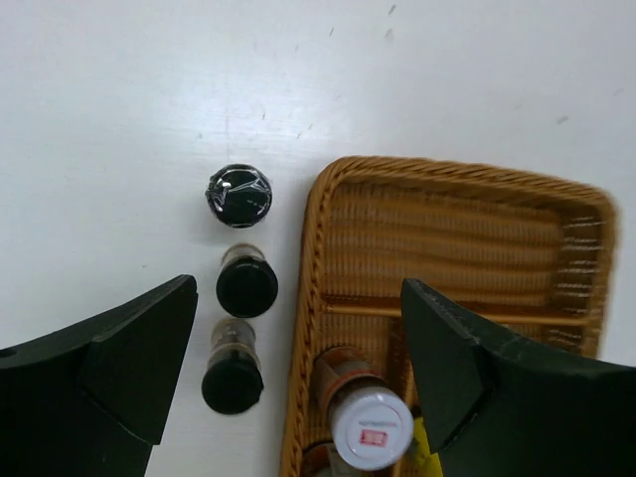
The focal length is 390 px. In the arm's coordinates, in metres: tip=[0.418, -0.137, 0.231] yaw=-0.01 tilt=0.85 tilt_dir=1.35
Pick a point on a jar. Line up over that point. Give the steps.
Jar: at (248, 282)
Spot straight below the gripper: (263, 256)
Error right in the picture: about -0.011 m
Error up in the picture: about -0.016 m
Picture right, in the arm's axes = (cos(yaw), sin(yaw)) = (cos(-0.01), sin(-0.01)) = (1.000, -0.010)
Picture up, in the arm's axes = (-sin(yaw), cos(yaw)) = (0.010, 1.000)
Move = error right * picture right + error up * picture up = -0.011 * (1.000, -0.010) + (-0.016) * (0.010, 1.000) = (-0.011, -0.016) m
Goal = tip + move = (0.418, -0.137) + (-0.011, -0.016) = (0.407, -0.153) m
Distance to move = sqrt((-0.011)^2 + (-0.016)^2) = 0.019 m
Lined up already (within 0.02 m)? 0.019 < 0.02, so yes
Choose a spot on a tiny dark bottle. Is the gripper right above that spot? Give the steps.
Tiny dark bottle: at (239, 191)
Spot straight below the gripper: (263, 256)
Error right in the picture: about -0.016 m
Error up in the picture: about 0.043 m
Picture right, in the arm's axes = (cos(yaw), sin(yaw)) = (cos(-0.01), sin(-0.01)) = (1.000, -0.010)
Picture up, in the arm's axes = (-sin(yaw), cos(yaw)) = (0.010, 1.000)
Move = error right * picture right + error up * picture up = -0.016 * (1.000, -0.010) + 0.043 * (0.010, 1.000) = (-0.016, 0.043) m
Goal = tip + move = (0.418, -0.137) + (-0.016, 0.043) = (0.402, -0.094) m
Distance to move = sqrt((-0.016)^2 + 0.043^2) = 0.046 m
Lined up (within 0.02 m)? 0.046 >= 0.02, so no
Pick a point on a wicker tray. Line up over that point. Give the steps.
Wicker tray: at (515, 243)
Spot straight below the gripper: (263, 256)
Error right in the picture: about 0.266 m
Error up in the picture: about 0.001 m
Picture right, in the arm's axes = (cos(yaw), sin(yaw)) = (cos(-0.01), sin(-0.01)) = (1.000, -0.010)
Picture up, in the arm's axes = (-sin(yaw), cos(yaw)) = (0.010, 1.000)
Move = error right * picture right + error up * picture up = 0.266 * (1.000, -0.010) + 0.001 * (0.010, 1.000) = (0.266, -0.002) m
Goal = tip + move = (0.418, -0.137) + (0.266, -0.002) = (0.684, -0.139) m
Distance to move = sqrt(0.266^2 + (-0.002)^2) = 0.266 m
Lined up already (within 0.02 m)? 0.266 >= 0.02, so no
